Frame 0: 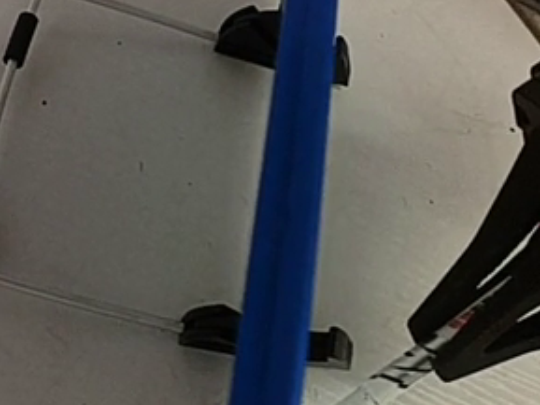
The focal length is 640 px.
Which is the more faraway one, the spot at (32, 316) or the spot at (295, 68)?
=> the spot at (32, 316)
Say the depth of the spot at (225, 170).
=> 30.5cm
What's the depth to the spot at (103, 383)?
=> 24.5cm
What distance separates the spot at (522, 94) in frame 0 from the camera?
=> 20.1cm
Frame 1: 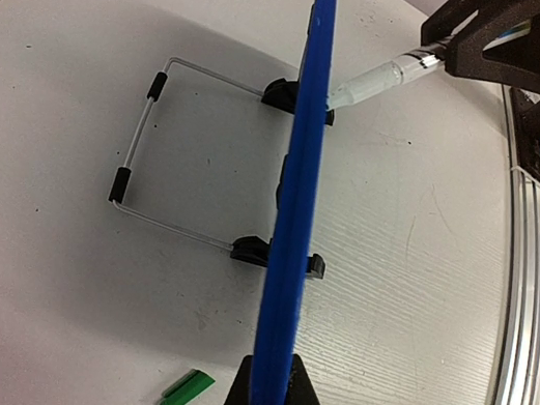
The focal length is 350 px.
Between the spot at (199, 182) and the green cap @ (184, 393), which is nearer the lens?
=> the green cap @ (184, 393)
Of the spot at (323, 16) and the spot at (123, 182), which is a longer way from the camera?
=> the spot at (123, 182)
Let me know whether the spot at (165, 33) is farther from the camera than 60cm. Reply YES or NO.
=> NO
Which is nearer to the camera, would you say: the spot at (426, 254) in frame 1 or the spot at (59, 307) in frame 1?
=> the spot at (59, 307) in frame 1
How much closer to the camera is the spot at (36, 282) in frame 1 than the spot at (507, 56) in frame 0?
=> 19.7cm
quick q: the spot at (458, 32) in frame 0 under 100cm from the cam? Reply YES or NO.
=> YES
